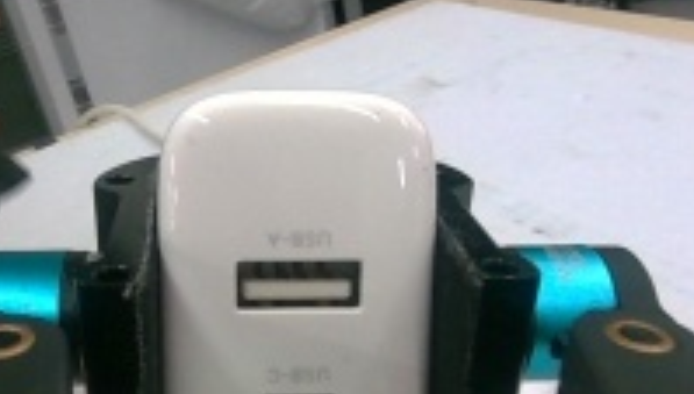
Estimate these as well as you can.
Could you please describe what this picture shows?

A white USB charger sits upside down between black gripper jaws with shiny blue parts on either side, above a pale, marked tabletop.

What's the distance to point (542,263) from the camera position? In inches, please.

3.8 inches

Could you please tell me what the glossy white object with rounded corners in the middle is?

It is a USB charger.

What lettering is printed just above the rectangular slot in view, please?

"USB-A", upside down

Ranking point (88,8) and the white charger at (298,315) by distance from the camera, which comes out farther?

Point (88,8)

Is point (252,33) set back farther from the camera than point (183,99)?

Yes

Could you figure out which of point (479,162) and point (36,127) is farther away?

Point (36,127)

